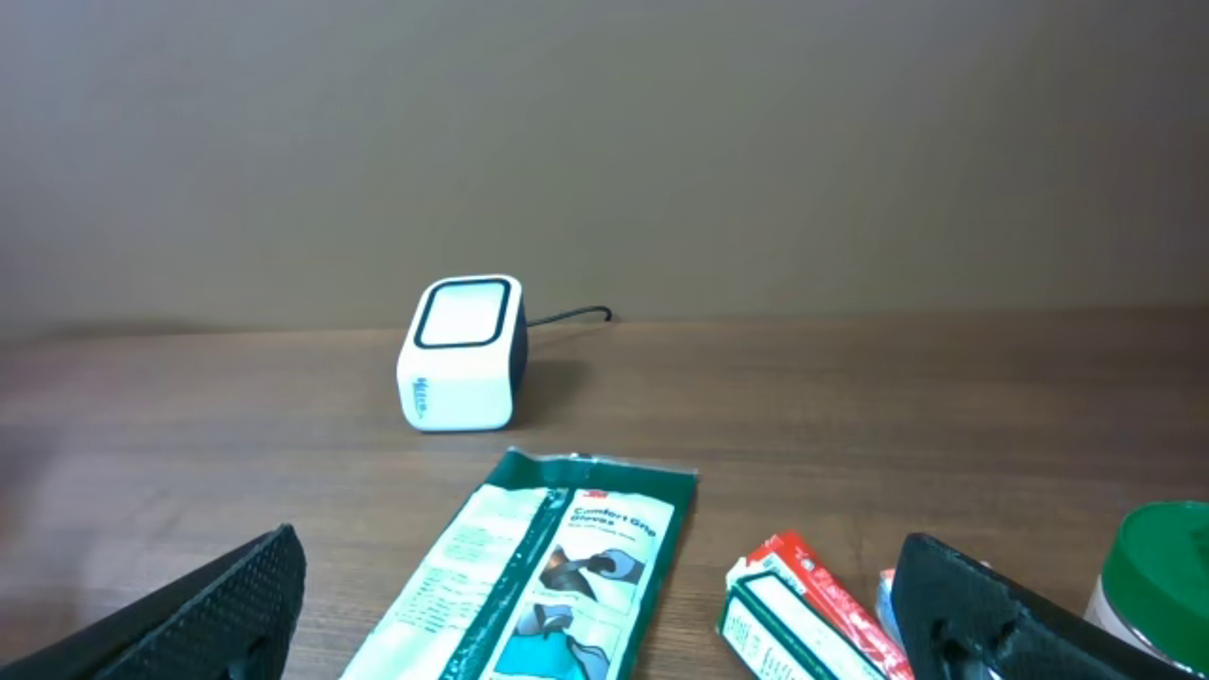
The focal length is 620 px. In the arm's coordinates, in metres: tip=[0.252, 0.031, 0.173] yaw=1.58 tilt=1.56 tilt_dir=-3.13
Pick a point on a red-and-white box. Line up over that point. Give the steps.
Red-and-white box: at (813, 605)
Going straight down, the gripper lands: below the image
Offset right in the image ≈ 0.080 m
Offset up in the image ≈ 0.128 m
Image right, in the arm's axes = (cos(yaw), sin(yaw)) = (cos(1.58), sin(1.58)) = (-0.009, 1.000)
Image up, in the arm's axes = (-sin(yaw), cos(yaw)) = (-1.000, -0.009)
Move = offset right × image right + offset up × image up = 0.080 × (-0.009, 1.000) + 0.128 × (-1.000, -0.009) = (-0.129, 0.079) m
Goal = tip + move = (0.252, 0.031) + (-0.129, 0.079) = (0.123, 0.110) m
Distance to move = √((-0.129)² + 0.079²) = 0.151 m
Already lined up (within 0.02 m)? 0.151 ≥ 0.02, so no
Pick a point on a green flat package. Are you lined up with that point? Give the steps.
Green flat package: at (548, 586)
Going straight down, the gripper lands: below the image
Offset right in the image ≈ -0.043 m
Offset up in the image ≈ 0.153 m
Image right, in the arm's axes = (cos(yaw), sin(yaw)) = (cos(1.58), sin(1.58)) = (-0.009, 1.000)
Image up, in the arm's axes = (-sin(yaw), cos(yaw)) = (-1.000, -0.009)
Move = offset right × image right + offset up × image up = -0.043 × (-0.009, 1.000) + 0.153 × (-1.000, -0.009) = (-0.153, -0.044) m
Goal = tip + move = (0.252, 0.031) + (-0.153, -0.044) = (0.099, -0.013) m
Distance to move = √((-0.153)² + (-0.044)²) = 0.159 m
Lined up (within 0.02 m)? 0.159 ≥ 0.02, so no
